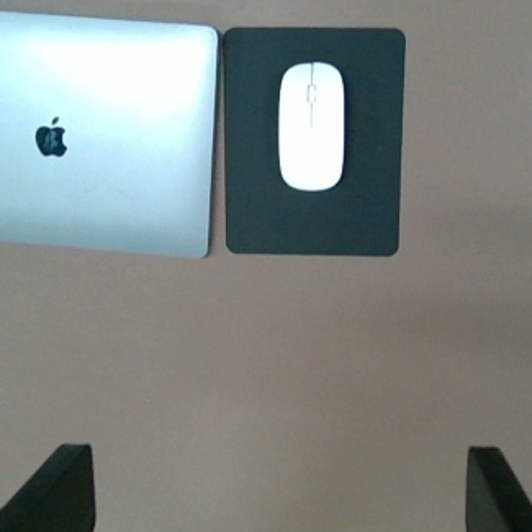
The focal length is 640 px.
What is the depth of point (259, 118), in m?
0.58
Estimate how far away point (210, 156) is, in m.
0.58
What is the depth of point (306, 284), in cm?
60.9
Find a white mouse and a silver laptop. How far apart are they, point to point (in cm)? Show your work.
White mouse: at (311, 85), depth ≈ 56.1 cm
Silver laptop: at (54, 130), depth ≈ 58.0 cm
Offset across the image ≈ 23.9 cm
Depth offset = 58.0 - 56.1 = 1.9 cm
Straight-line distance = √(offset across the image² + depth offset²) = √(23.9² + 1.9²) = 24.0 cm
